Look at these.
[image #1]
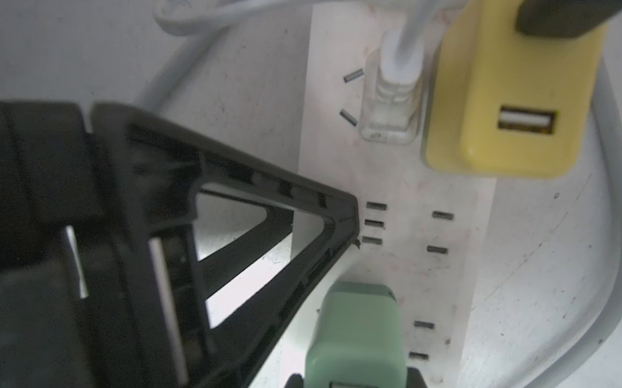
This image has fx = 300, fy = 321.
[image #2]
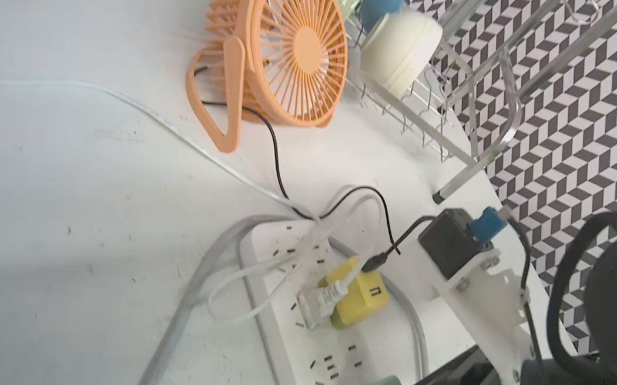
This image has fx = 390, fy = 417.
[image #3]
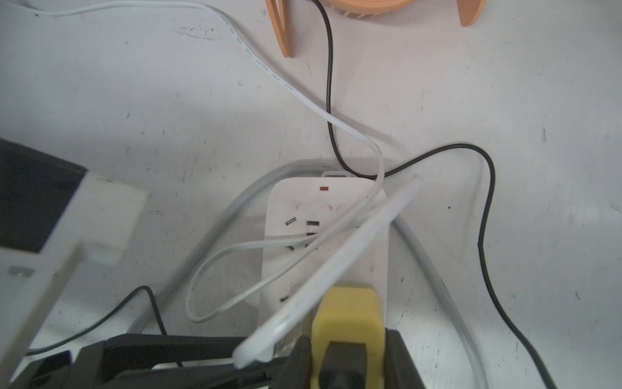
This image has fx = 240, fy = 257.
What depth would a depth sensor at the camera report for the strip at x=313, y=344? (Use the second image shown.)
about 317 mm
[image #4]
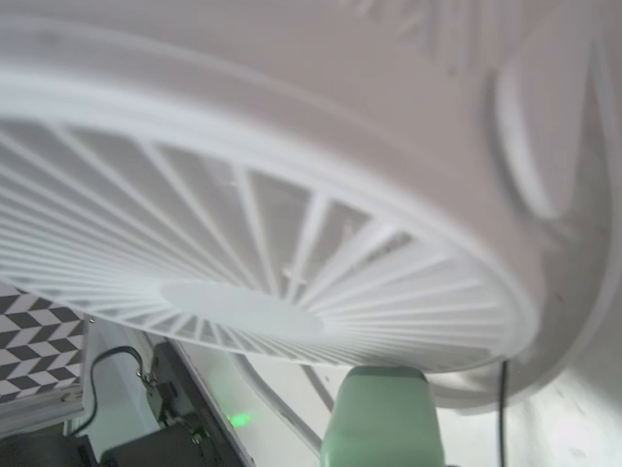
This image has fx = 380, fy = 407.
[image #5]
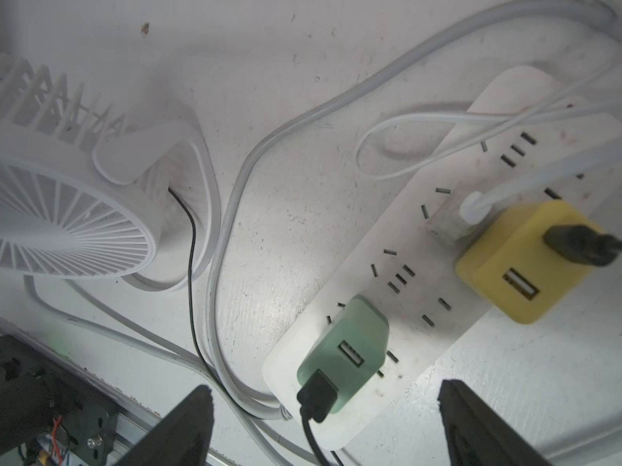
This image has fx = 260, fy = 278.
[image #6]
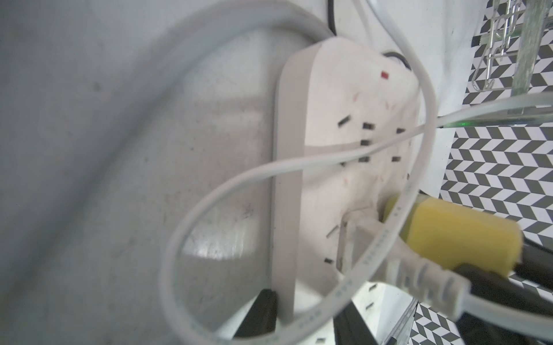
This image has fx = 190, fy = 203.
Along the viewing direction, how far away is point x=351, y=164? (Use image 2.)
about 495 mm
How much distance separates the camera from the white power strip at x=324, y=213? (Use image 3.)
about 139 mm
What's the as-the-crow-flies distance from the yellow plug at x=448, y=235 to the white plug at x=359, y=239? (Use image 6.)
about 41 mm
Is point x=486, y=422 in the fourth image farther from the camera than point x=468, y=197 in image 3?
no
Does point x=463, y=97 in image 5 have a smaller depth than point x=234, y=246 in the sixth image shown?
no
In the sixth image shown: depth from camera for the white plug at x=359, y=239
about 87 mm
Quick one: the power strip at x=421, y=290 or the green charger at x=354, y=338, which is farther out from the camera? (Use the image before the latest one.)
the power strip
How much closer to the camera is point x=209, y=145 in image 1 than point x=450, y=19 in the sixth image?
182 mm
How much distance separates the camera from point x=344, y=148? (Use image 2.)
about 503 mm
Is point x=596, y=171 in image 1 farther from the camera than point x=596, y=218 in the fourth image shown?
yes
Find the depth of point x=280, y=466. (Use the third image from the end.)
about 227 mm
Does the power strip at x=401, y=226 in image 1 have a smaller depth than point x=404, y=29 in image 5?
yes
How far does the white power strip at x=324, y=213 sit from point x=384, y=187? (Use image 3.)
about 52 mm
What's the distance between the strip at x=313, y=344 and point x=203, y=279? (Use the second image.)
about 98 mm
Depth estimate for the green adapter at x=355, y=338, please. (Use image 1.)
about 76 mm
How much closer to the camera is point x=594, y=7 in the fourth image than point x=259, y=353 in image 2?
204 mm
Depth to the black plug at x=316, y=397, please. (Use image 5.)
about 106 mm
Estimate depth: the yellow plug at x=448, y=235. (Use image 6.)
about 88 mm
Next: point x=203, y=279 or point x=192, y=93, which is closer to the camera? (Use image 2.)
point x=203, y=279
